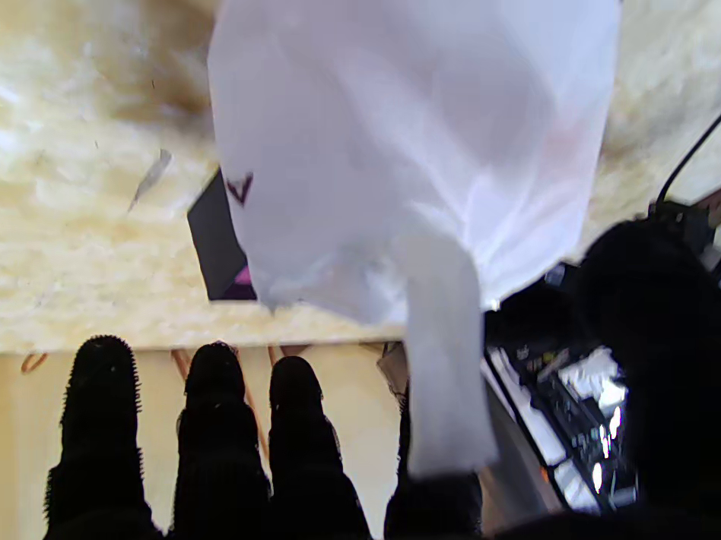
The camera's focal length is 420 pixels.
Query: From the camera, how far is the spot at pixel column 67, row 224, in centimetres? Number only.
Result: 26.3
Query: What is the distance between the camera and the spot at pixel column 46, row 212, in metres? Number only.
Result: 0.248
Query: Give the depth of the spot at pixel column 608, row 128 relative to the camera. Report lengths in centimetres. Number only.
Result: 43.3
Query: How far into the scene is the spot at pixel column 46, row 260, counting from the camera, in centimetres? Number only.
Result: 28.4
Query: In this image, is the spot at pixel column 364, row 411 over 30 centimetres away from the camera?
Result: Yes
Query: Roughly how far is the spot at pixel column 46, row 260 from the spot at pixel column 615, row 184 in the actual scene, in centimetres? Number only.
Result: 64.8
